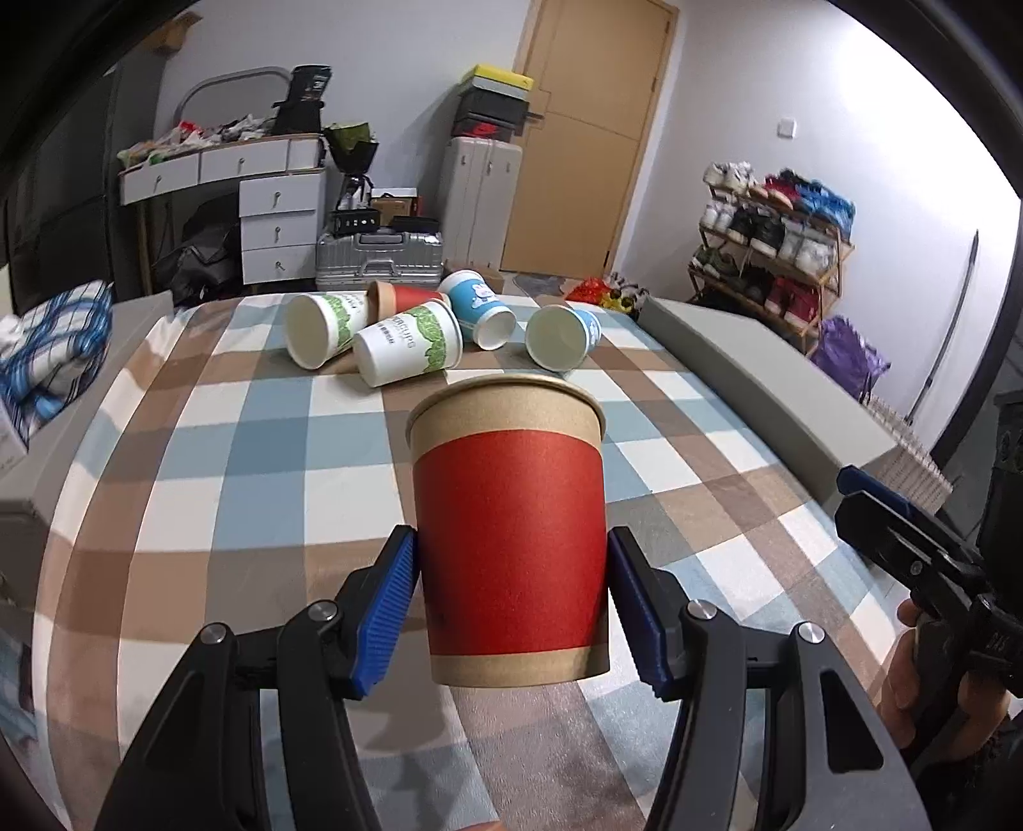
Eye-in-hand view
Give your best guess for how wide the red cup near 506,451 is.
[A] 2.2 cm
[B] 3.5 cm
[C] 5.3 cm
[D] 1.5 cm
[C] 5.3 cm
In three-dimensional space, how far apart are the blue cup near 484,318 and the red cup near 506,451?
[A] 16.8 cm
[B] 62.4 cm
[C] 32.3 cm
[C] 32.3 cm
Quick one: depth of the red cup near 506,451?
[A] 10.3 cm
[B] 15.5 cm
[C] 34.6 cm
[D] 23.1 cm
[A] 10.3 cm
Estimate the distance between the camera and the blue cup near 484,318.
[A] 39.9 cm
[B] 19.4 cm
[A] 39.9 cm
The green-and-white cup near 417,341 from the shoe rack near 829,284, distance?
[A] 44.5 cm
[B] 148.8 cm
[C] 81.3 cm
[D] 24.3 cm
[B] 148.8 cm
